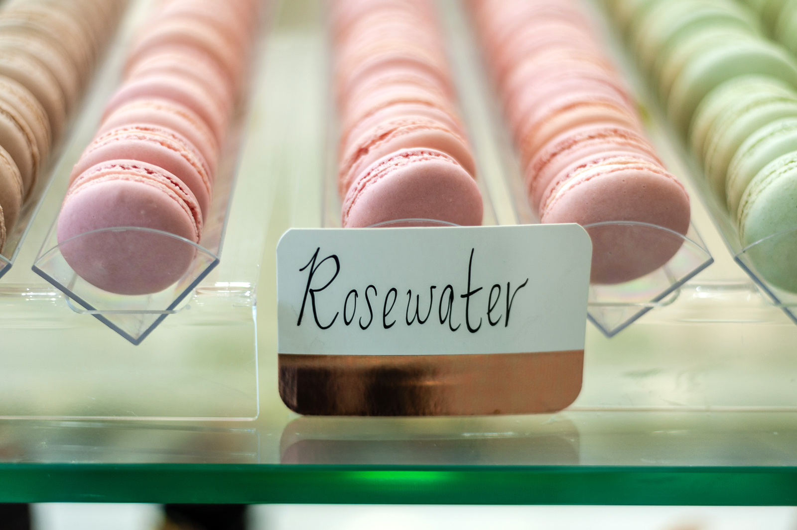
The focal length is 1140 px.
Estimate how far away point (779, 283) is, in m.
0.325
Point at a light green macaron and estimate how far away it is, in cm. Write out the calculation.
Location: (691, 50)
Endpoints: (653, 78), (737, 27)
Size in pixels = sqrt((737 - 653)^2 + (78 - 27)^2) = 98 px
Actual size ≈ 3.8 cm
Distance from the camera = focal length * actual size / size in pixels = 1140 * 3.8 / 98 = 44.2 cm
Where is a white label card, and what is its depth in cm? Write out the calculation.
Location: (432, 289)
Endpoints: (277, 293), (588, 286)
Size in pixels = sqrt((588 - 277)^2 + (293 - 286)^2) = 311 px
Actual size ≈ 8.5 cm
Distance from the camera = focal length * actual size / size in pixels = 1140 * 8.5 / 311 = 31.2 cm
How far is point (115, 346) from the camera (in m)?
0.322
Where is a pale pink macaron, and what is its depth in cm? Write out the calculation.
Location: (621, 204)
Endpoints: (560, 176), (680, 247)
Size in pixels = sqrt((680 - 560)^2 + (247 - 176)^2) = 139 px
Actual size ≈ 4.0 cm
Distance from the camera = focal length * actual size / size in pixels = 1140 * 4.0 / 139 = 32.8 cm
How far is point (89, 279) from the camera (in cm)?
31.7
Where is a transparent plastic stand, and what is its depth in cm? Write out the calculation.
Location: (120, 305)
Endpoints: (34, 271), (195, 285)
Size in pixels = sqrt((195 - 34)^2 + (285 - 271)^2) = 162 px
Actual size ≈ 4.5 cm
Distance from the camera = focal length * actual size / size in pixels = 1140 * 4.5 / 162 = 31.7 cm
